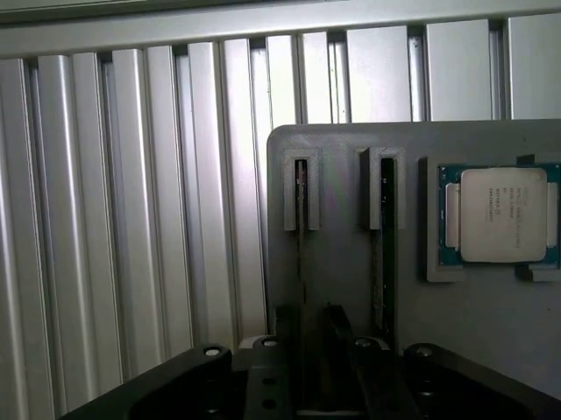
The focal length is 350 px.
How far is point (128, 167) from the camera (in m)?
0.18
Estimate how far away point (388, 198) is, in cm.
14.6
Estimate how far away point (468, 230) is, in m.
0.15
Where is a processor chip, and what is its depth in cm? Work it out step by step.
Pixel: (503, 200)
Edges: (503, 167), (503, 262)
Span in the image = 262 - 167 = 95 px
True span ≈ 4.2 cm
Depth = focal length × true span / span in the image = 350 × 4.2 / 95 = 15.5 cm
